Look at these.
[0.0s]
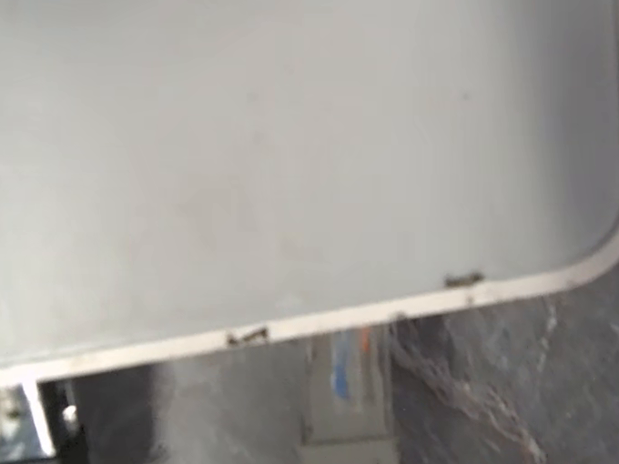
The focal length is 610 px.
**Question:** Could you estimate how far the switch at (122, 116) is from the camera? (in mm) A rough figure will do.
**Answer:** 70

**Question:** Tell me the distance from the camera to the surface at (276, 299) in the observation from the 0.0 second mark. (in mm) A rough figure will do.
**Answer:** 73

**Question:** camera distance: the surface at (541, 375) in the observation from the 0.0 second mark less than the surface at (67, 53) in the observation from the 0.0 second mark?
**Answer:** no

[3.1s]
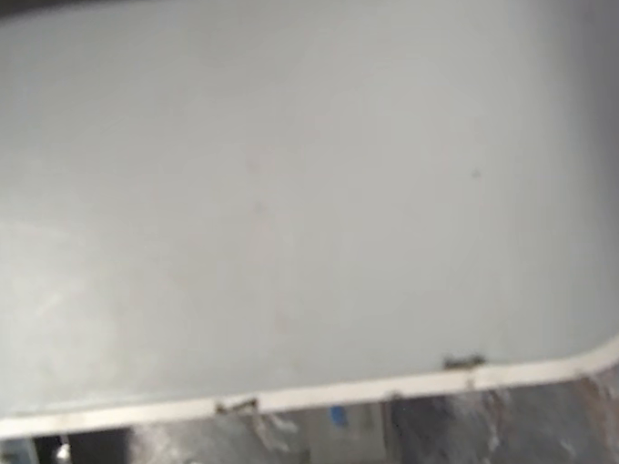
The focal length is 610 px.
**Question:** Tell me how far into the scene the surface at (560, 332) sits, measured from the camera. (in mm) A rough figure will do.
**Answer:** 65

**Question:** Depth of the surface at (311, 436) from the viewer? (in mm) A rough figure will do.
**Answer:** 80

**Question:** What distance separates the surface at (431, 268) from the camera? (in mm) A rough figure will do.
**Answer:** 64

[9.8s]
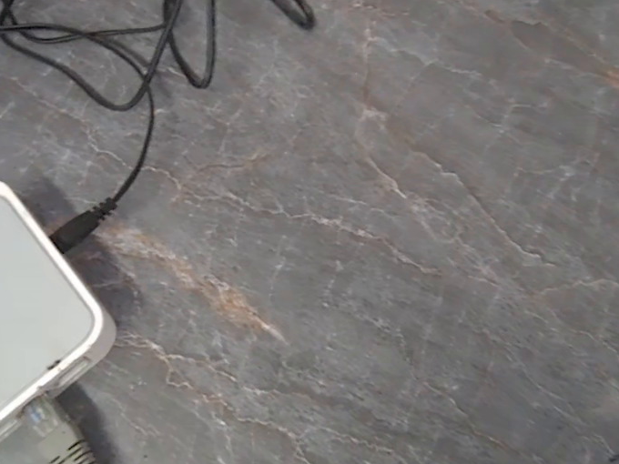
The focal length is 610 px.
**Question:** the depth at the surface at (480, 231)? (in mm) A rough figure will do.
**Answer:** 263

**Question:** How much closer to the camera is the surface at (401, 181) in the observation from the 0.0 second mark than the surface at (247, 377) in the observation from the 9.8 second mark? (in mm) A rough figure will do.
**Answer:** 167

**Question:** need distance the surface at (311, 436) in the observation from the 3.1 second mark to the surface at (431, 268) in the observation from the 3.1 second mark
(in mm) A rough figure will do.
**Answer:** 29

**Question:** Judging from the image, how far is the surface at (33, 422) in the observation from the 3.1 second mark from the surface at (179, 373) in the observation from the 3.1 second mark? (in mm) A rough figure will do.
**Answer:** 18

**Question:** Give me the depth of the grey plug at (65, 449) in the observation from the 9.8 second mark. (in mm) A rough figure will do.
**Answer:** 214

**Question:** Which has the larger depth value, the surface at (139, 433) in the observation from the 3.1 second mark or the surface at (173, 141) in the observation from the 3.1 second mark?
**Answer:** surface at (139, 433) in the observation from the 3.1 second mark

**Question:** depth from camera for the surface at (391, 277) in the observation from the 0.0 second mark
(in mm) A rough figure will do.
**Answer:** 72

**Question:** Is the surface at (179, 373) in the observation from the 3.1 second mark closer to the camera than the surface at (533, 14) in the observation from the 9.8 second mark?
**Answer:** yes

